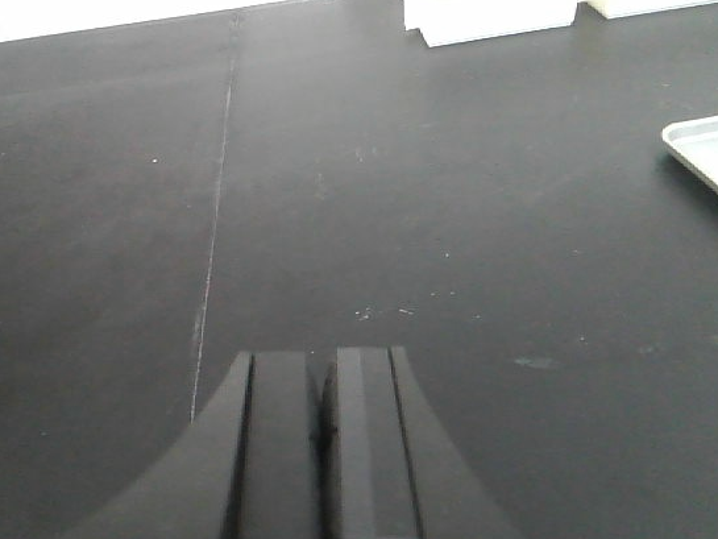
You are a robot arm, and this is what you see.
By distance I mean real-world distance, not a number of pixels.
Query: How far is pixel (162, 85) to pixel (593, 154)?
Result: about 15.0 in
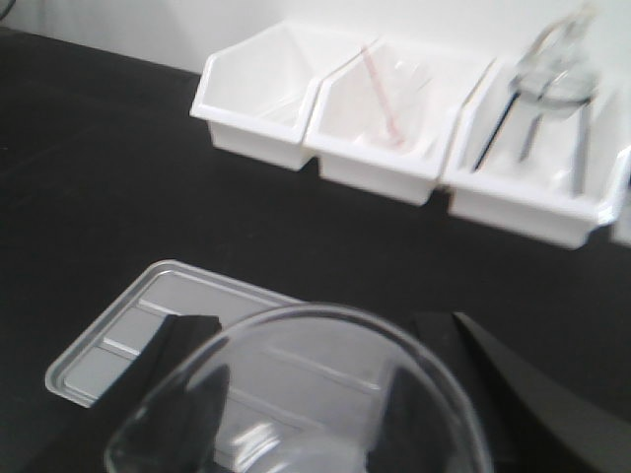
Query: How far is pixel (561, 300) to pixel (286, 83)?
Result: about 19.4 in
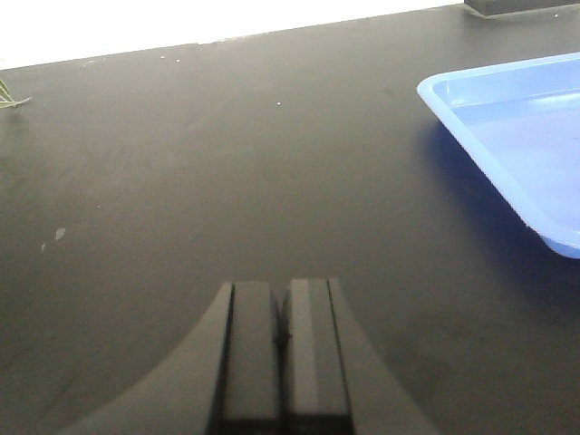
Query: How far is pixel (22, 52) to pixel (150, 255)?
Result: about 24.4 in
